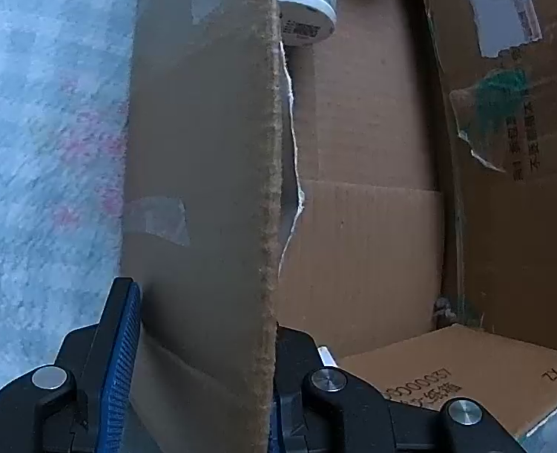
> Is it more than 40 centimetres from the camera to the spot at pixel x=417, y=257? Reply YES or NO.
NO
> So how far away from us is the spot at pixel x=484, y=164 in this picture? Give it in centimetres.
21.2 centimetres
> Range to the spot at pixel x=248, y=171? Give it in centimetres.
8.4 centimetres
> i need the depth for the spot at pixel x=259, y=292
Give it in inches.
3.1 inches
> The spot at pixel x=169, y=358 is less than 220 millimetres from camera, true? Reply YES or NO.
YES
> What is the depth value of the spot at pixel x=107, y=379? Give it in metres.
0.078 metres
